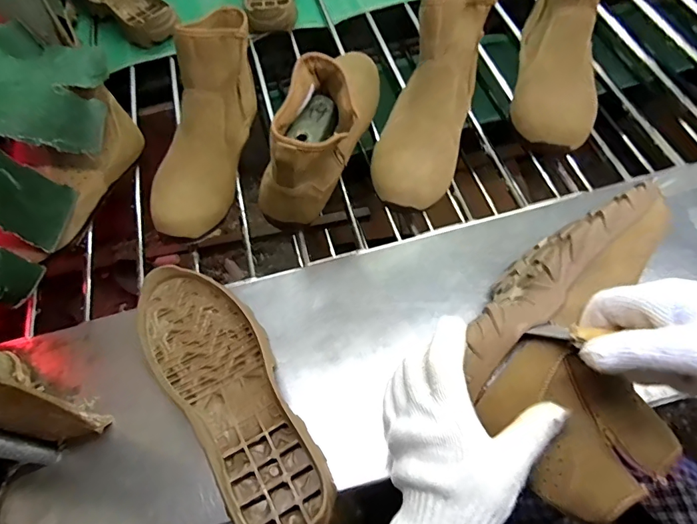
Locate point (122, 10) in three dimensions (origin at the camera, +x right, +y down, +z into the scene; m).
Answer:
(-0.410, -0.452, 0.787)

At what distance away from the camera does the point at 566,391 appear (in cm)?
35.5

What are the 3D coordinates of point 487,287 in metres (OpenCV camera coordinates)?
(0.147, 0.028, 0.483)

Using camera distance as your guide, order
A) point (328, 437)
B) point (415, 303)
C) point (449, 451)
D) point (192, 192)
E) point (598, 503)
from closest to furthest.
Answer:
point (449, 451) < point (598, 503) < point (328, 437) < point (415, 303) < point (192, 192)

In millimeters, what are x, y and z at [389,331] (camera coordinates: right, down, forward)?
(41, 74, 463)

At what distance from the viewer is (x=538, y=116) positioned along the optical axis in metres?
0.572

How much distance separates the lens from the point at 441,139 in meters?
0.557

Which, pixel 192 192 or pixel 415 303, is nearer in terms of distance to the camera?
pixel 415 303

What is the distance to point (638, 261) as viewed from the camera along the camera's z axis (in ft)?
1.281

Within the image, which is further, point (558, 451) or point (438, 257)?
point (438, 257)

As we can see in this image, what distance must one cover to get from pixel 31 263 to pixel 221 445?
1.070 feet

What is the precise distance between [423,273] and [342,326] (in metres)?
0.110

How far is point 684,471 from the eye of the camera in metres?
0.537

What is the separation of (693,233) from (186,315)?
0.554 metres

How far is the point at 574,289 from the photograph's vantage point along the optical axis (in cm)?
37.6

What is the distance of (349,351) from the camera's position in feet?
1.481

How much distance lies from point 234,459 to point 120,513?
0.123 meters

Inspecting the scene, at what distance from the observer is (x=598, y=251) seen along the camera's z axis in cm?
37.9

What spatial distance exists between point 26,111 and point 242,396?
386 mm

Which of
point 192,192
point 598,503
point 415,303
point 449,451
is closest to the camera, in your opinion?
point 449,451

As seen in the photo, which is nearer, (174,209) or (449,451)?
(449,451)

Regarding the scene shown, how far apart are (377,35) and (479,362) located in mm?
629

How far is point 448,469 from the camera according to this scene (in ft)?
0.981
